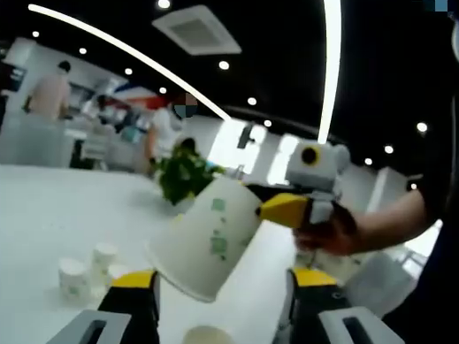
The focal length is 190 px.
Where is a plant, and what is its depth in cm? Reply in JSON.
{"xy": [186, 174], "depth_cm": 74.1}
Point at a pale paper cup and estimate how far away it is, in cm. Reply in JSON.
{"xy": [73, 274], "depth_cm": 20.5}
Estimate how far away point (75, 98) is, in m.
3.197
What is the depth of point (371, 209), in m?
3.594
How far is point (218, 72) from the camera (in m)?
3.564
